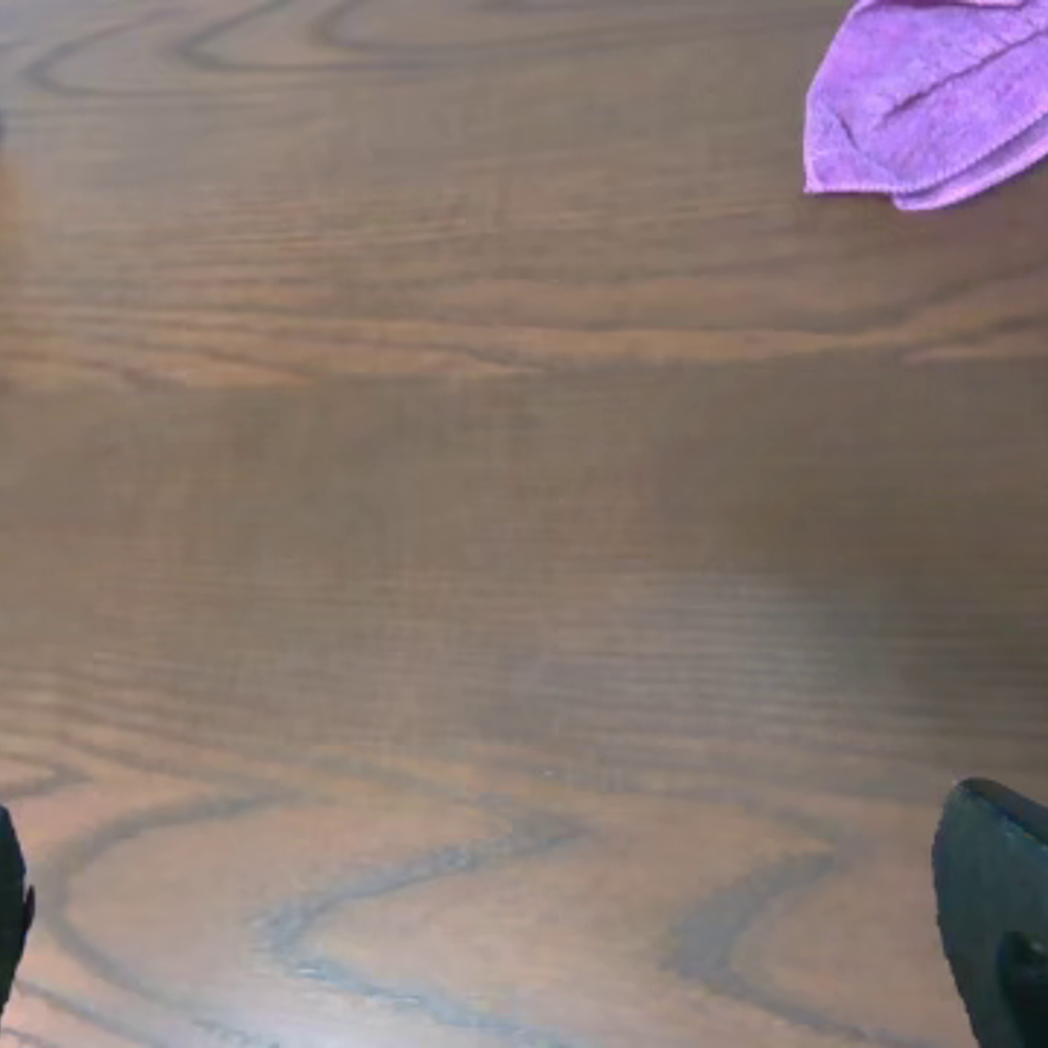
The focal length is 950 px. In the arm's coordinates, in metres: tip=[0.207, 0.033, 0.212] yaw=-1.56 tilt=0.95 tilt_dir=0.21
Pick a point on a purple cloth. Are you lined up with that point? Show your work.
Purple cloth: at (962, 82)
Where the gripper would land if it went straight down: (650, 973)
Gap right in the image ≈ 0.148 m
Gap up in the image ≈ 0.303 m
Image right, in the arm's axes = (cos(yaw), sin(yaw)) = (cos(-1.56), sin(-1.56)) = (0.011, -1.000)
Image up, in the arm's axes = (-sin(yaw), cos(yaw)) = (1.000, 0.011)
Move = gap right × image right + gap up × image up = 0.148 × (0.011, -1.000) + 0.303 × (1.000, 0.011) = (0.305, -0.145) m
New position = tip + move = (0.207, 0.033) + (0.305, -0.145) = (0.512, -0.112) m
Distance to move = √(0.305² + (-0.145)²) = 0.338 m
Lined up (within 0.02 m)? 0.338 ≥ 0.02, so no
